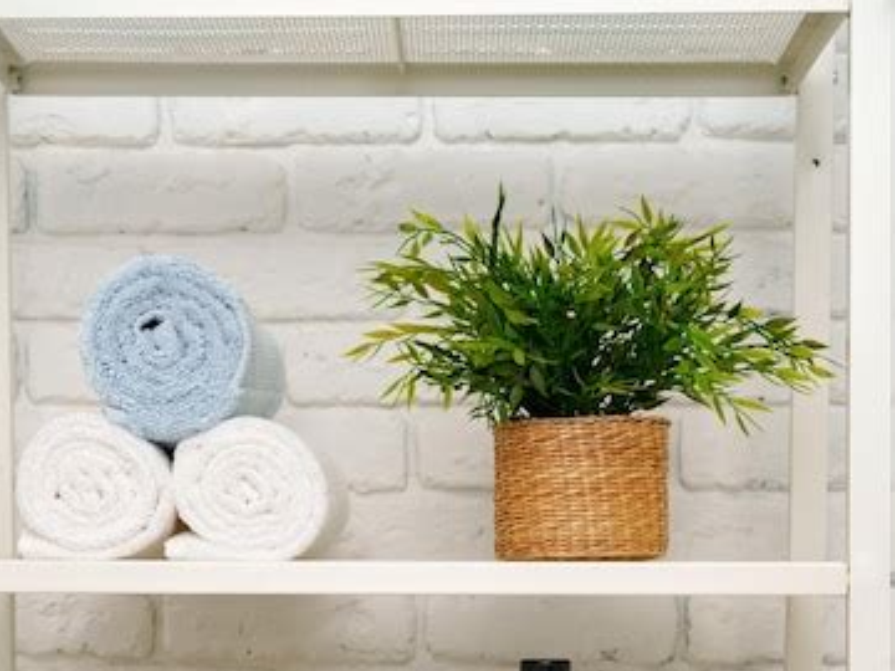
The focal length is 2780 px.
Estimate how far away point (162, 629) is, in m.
2.147
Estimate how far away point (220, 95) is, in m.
2.051
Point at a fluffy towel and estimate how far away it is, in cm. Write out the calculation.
Position in the image: (177, 351)
Edges: (90, 306), (277, 403)
Size in the image = sqrt((277 - 90)^2 + (403 - 306)^2) = 211 px
Real size: about 13.8 cm
Distance from the camera = focal length * real size / size in the image = 2780 * 13.8 / 211 = 181.8 cm
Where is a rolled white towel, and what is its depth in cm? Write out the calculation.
Position in the image: (254, 495)
Edges: (175, 488), (346, 503)
Size in the image = sqrt((346 - 175)^2 + (503 - 488)^2) = 172 px
Real size: about 11.2 cm
Distance from the camera = focal length * real size / size in the image = 2780 * 11.2 / 172 = 181.0 cm
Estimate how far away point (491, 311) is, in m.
1.789
